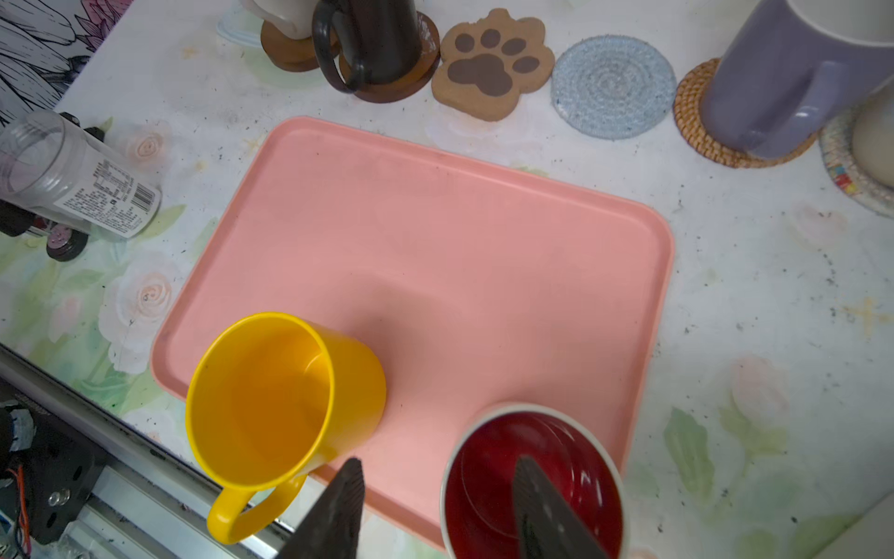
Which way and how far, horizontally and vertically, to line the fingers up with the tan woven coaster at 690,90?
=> Move 21.7 centimetres to the right and 11.3 centimetres up to align with the tan woven coaster at 690,90.
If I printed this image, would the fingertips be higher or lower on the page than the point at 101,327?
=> The fingertips are lower in the image.
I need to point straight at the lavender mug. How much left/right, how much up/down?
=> Move 21.3 centimetres to the right and 12.0 centimetres up.
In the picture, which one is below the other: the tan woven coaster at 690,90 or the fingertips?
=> The fingertips appear below the tan woven coaster at 690,90 in the picture.
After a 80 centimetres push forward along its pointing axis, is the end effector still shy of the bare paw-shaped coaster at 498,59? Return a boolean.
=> False
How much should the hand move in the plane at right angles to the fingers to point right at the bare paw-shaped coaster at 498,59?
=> That's 5.5 centimetres to the right and 14.1 centimetres up.
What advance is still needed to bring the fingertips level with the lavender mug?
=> 15.9 centimetres.
